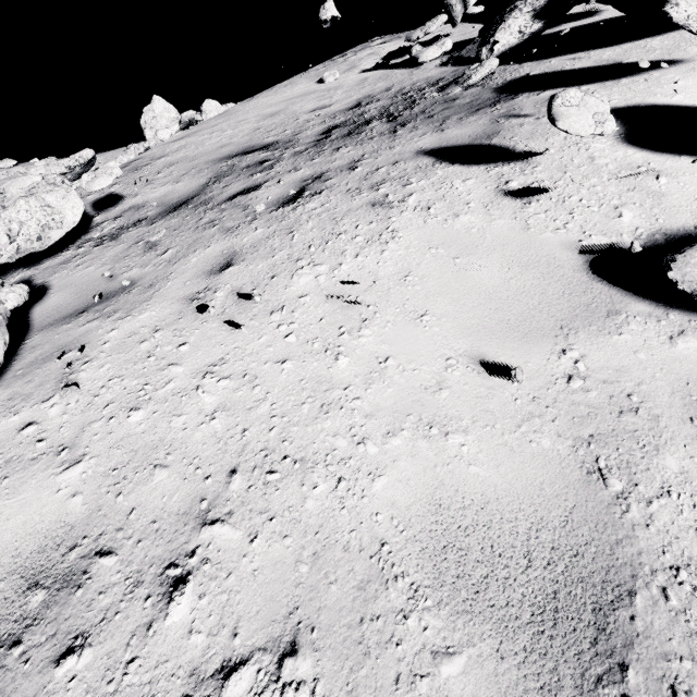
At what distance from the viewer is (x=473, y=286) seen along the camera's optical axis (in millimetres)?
2402

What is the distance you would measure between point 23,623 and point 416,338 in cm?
219

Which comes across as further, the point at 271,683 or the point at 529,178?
the point at 529,178

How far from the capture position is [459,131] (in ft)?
14.0

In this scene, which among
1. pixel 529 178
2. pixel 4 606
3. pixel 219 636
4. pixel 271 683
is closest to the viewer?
pixel 271 683

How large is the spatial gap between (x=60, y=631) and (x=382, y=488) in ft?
4.35

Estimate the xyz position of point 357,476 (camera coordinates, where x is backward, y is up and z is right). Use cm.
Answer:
(-160, -59, 4)

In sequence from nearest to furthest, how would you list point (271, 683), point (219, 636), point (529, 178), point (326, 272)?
point (271, 683)
point (219, 636)
point (326, 272)
point (529, 178)

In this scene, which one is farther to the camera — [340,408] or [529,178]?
[529,178]

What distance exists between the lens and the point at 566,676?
107 cm

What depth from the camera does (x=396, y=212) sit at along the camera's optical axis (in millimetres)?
3041

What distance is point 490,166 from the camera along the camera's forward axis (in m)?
3.26

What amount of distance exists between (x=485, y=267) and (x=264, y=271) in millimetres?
1701

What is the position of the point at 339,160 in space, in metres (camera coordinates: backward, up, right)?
(-4.57, 2.46, -0.12)

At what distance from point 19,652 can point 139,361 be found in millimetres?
1500

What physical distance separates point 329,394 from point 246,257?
1.73 metres

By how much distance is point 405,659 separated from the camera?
1137 mm

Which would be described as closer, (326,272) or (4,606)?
(4,606)

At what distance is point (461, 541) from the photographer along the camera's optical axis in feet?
4.46

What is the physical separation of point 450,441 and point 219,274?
7.52 ft

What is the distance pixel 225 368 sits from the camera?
220 centimetres

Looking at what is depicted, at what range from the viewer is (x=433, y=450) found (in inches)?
64.7

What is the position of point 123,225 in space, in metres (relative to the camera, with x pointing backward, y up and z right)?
(-4.93, 1.73, -3.18)
